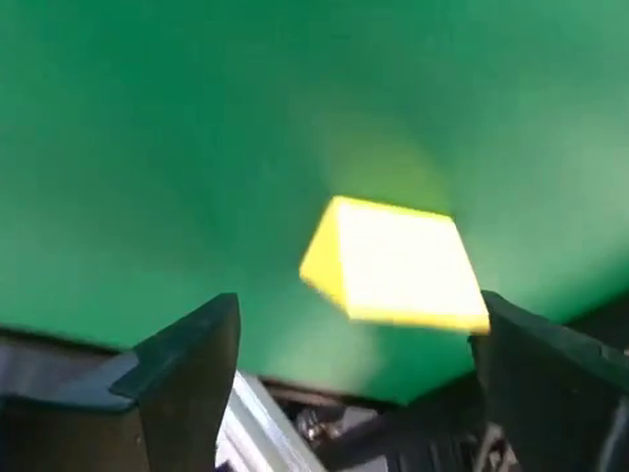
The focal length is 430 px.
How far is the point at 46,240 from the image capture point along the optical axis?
111 mm

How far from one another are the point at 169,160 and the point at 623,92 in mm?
97

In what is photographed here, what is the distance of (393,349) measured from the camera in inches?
6.65

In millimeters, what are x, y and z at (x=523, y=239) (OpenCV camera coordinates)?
(60, 1, 122)

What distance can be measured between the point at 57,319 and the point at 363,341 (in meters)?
0.11

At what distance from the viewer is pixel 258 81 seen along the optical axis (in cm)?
8.1

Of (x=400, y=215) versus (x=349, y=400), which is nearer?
(x=400, y=215)

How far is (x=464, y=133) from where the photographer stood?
0.305 ft

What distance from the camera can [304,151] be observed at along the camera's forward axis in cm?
9.5

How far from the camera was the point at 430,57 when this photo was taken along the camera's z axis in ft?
0.26

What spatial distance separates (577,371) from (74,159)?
0.10 meters

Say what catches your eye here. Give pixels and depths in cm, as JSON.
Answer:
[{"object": "yellow wedge block", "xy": [395, 262], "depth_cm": 9.6}]

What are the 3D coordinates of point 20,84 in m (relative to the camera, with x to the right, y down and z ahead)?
(-0.055, -0.028, 0.079)

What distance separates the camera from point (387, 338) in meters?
0.16

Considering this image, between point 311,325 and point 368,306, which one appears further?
point 311,325

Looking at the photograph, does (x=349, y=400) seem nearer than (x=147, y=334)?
No

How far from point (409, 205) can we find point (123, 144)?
0.224ft

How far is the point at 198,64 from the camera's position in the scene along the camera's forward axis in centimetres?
7.8
